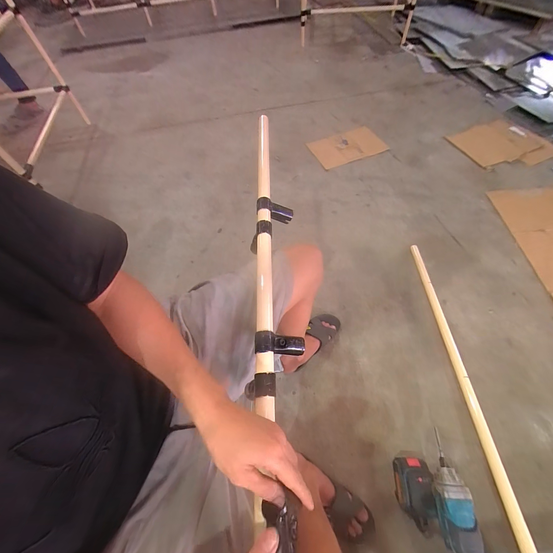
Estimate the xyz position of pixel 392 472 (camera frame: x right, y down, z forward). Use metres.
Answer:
(0.320, 0.539, 0.716)

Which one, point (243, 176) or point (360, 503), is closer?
point (360, 503)

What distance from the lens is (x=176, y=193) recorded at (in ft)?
4.355

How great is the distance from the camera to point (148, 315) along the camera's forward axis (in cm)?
34.9

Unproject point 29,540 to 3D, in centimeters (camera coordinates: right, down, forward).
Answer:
(-20.2, 21.6, 21.4)

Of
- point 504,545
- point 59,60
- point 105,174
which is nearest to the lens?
point 504,545

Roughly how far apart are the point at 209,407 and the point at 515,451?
96.0cm

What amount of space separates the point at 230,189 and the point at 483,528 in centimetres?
146.2

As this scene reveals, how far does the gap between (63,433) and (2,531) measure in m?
0.066

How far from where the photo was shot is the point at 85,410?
25.7 cm

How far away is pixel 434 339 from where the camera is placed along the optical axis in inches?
35.61

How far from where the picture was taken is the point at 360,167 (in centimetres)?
140.9

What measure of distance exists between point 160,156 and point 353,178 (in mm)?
1092

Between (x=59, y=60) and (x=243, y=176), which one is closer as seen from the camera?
(x=243, y=176)

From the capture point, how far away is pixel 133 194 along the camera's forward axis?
4.353ft

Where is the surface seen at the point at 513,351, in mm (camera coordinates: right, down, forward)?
(809, 256, 889)

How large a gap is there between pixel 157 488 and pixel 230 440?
0.149 meters

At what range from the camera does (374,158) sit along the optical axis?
1443 mm

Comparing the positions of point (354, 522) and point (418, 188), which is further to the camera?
point (418, 188)

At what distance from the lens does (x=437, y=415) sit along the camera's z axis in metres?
0.802

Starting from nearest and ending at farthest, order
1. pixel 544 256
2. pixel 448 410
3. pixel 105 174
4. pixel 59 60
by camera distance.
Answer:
1. pixel 448 410
2. pixel 544 256
3. pixel 105 174
4. pixel 59 60

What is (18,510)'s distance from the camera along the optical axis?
0.208 metres

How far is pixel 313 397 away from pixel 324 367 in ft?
0.319
